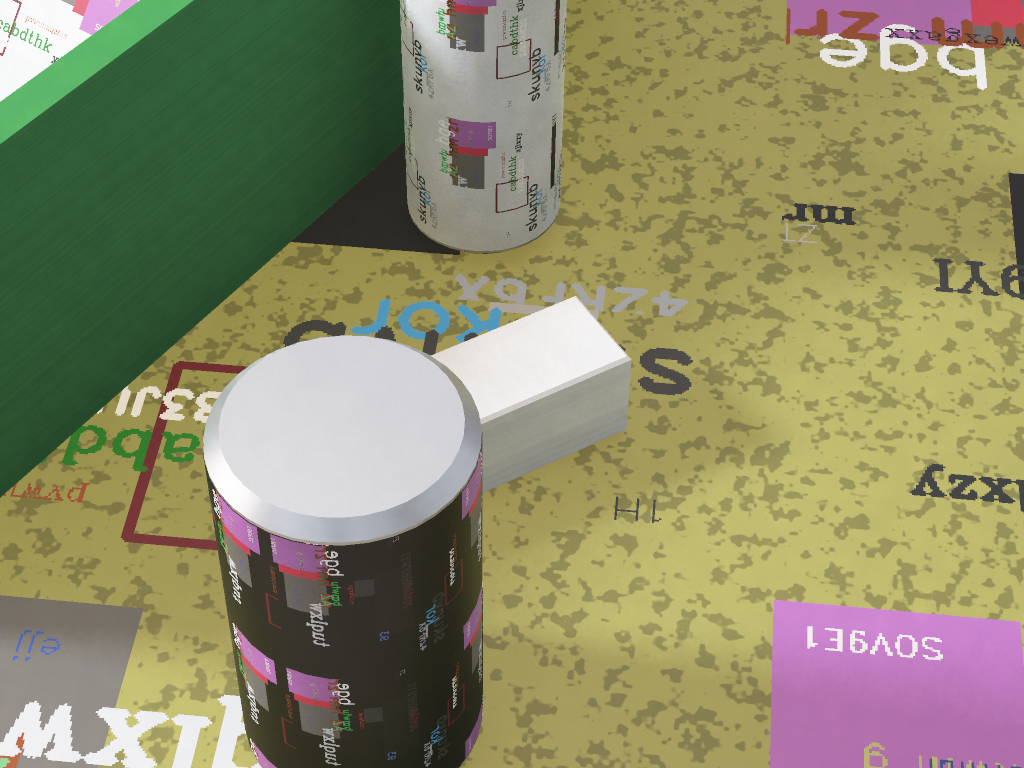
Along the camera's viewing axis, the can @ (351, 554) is 46.7 cm out.
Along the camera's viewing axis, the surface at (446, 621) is 50.3 cm out.
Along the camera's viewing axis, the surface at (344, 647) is 49.3 cm out.
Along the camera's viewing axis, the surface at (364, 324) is 67.9 cm out.
